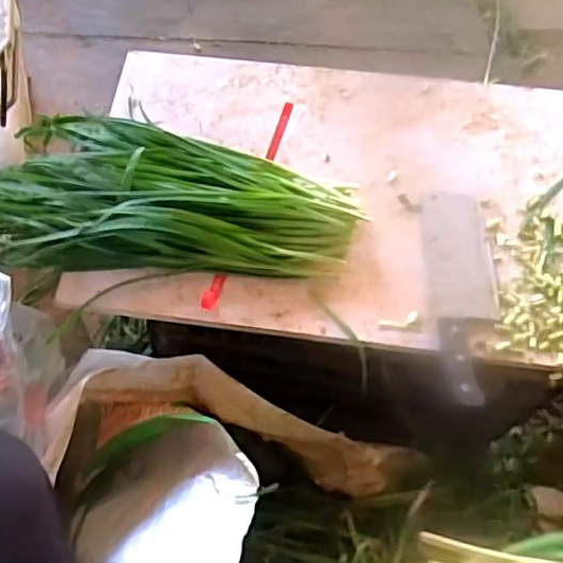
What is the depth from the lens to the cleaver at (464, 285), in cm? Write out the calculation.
Opposite edges: (450, 193), (476, 406)
True span across the line of sight ≈ 22.3 cm
Span in the image = sqrt((476 - 450)^2 + (406 - 193)^2) = 215 px
Focal length ≈ 650 px
Distance from the camera = focal length * true span / span in the image = 650 * 22.3 / 215 = 67.4 cm
